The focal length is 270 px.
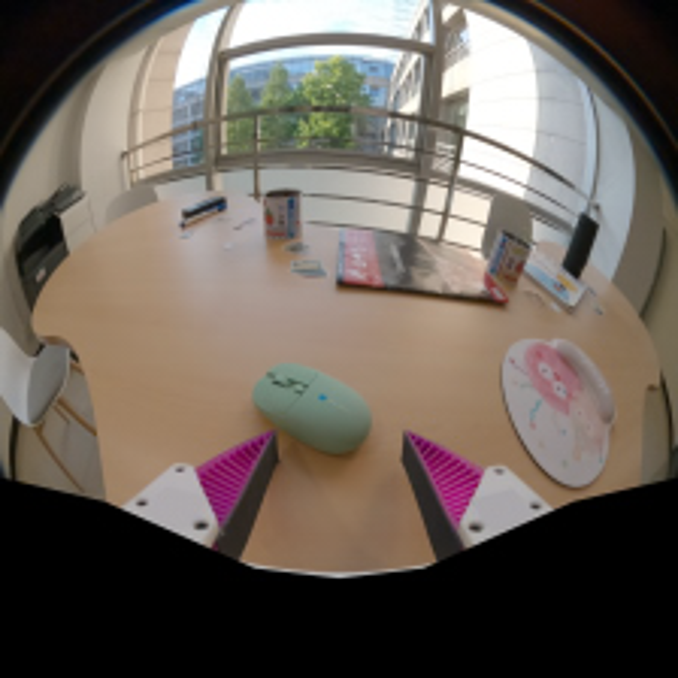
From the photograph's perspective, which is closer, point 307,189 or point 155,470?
point 155,470

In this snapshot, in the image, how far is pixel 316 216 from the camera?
172.4cm

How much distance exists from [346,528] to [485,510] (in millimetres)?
121

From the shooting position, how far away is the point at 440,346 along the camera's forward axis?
289mm

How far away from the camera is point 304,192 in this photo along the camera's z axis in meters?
1.606

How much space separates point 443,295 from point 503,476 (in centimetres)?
31.5

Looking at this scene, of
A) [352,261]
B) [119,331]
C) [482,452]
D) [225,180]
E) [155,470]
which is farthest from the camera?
[225,180]

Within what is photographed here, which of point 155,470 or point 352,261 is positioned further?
point 352,261

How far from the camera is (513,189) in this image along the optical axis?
1353 mm

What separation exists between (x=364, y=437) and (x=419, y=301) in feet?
0.728

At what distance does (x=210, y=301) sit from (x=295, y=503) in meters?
0.270

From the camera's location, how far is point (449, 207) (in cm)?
150.9

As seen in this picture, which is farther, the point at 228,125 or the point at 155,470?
the point at 228,125

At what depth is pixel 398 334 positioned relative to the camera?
0.298 m

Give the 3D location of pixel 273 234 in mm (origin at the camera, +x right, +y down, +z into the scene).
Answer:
(-122, -193, 457)

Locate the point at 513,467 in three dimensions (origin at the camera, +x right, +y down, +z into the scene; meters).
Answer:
(0.160, 0.120, 0.182)

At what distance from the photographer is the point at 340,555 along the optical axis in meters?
0.136

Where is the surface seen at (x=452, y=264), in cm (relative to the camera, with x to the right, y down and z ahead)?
(20.2, -13.1, 43.1)

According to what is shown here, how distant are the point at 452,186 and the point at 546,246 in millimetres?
976

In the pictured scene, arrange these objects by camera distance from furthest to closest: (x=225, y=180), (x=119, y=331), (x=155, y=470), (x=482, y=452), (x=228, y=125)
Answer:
(x=225, y=180), (x=228, y=125), (x=119, y=331), (x=482, y=452), (x=155, y=470)

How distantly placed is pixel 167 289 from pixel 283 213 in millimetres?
236

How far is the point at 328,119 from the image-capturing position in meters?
1.251

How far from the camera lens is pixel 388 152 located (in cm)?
139.7
